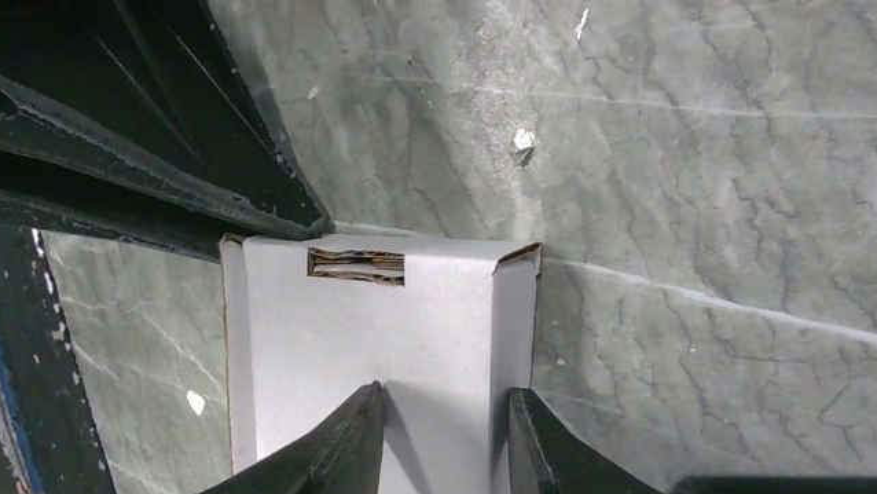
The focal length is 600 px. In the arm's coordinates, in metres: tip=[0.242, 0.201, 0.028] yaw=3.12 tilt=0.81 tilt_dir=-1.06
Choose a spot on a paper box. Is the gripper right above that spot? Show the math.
Paper box: at (356, 310)
Where the gripper would land: (448, 402)
Offset right in the image: about -0.022 m
Offset up in the image: about 0.024 m
Image right, in the arm's axes = (cos(yaw), sin(yaw)) = (cos(3.12), sin(3.12)) = (-1.000, 0.022)
Image up, in the arm's axes = (-sin(yaw), cos(yaw)) = (-0.022, -1.000)
Move = offset right * image right + offset up * image up = -0.022 * (-1.000, 0.022) + 0.024 * (-0.022, -1.000) = (0.021, -0.024) m
Goal = tip + move = (0.242, 0.201) + (0.021, -0.024) = (0.263, 0.177) m
Distance to move = sqrt(0.021^2 + (-0.024)^2) = 0.032 m
Lined up (within 0.02 m)? 0.032 >= 0.02, so no
